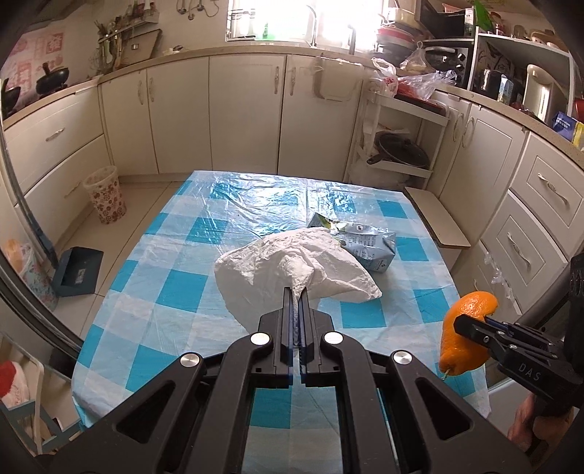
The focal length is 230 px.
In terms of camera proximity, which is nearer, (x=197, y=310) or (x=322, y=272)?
(x=322, y=272)

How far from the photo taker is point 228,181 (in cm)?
44.0

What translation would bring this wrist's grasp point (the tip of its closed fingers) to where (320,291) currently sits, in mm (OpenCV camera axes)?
(18, -1, 5)

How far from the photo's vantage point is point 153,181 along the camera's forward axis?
120.4cm

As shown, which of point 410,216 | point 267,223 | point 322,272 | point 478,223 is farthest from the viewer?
point 478,223

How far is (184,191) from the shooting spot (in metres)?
0.399

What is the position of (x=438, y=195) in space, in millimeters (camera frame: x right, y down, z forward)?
(685, -191, 872)

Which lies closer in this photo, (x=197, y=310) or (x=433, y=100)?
(x=197, y=310)

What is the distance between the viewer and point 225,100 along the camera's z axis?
0.916 metres

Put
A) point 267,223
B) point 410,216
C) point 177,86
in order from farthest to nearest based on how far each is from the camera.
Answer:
point 177,86, point 410,216, point 267,223

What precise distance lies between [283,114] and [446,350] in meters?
1.086

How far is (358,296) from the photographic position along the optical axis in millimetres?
144

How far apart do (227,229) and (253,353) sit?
28.7cm

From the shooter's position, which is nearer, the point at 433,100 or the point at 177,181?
the point at 433,100

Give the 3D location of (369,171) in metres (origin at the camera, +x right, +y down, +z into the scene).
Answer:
(0.360, -0.301, 0.965)

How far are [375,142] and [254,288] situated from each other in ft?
3.462

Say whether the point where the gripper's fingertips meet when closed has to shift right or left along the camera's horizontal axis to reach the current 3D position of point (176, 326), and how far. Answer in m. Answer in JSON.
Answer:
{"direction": "left", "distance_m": 0.125}

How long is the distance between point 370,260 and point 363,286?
5.33 inches

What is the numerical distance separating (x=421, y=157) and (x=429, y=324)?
953 millimetres

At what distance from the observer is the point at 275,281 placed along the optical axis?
13.5 cm

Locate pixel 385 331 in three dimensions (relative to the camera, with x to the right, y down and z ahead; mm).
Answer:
(110, 110, 229)

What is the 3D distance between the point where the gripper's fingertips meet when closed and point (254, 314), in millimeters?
34

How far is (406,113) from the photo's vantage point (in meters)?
0.909

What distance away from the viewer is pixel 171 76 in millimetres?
790

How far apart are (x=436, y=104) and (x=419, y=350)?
984 mm

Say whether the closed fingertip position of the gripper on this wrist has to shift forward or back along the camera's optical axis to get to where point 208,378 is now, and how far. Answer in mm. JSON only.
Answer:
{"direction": "back", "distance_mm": 69}

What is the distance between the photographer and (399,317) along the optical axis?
24.5 centimetres
